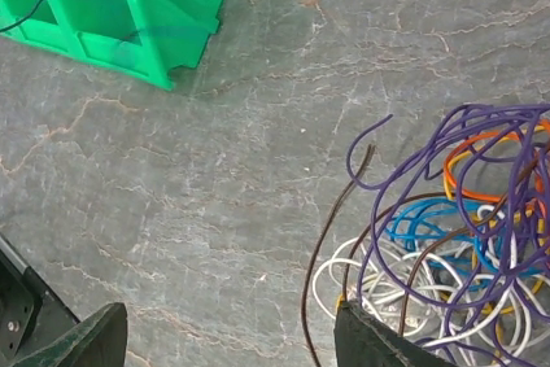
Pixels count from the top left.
Input: Is it a move to the right to line the TCP up with the green plastic bin at [153, 27]?
Output: nope
